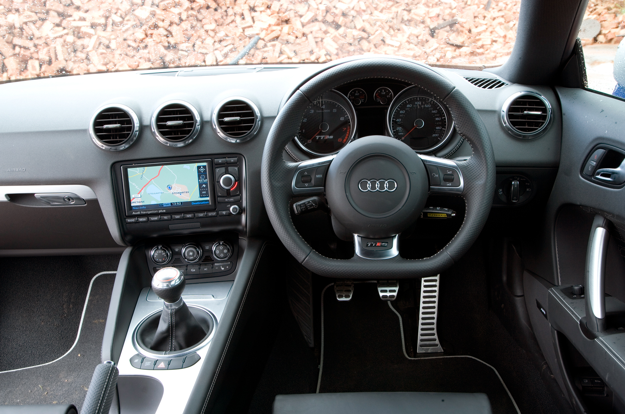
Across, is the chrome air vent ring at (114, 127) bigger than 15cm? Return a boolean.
False

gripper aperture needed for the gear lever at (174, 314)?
4.7cm

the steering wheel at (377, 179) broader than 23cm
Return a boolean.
True

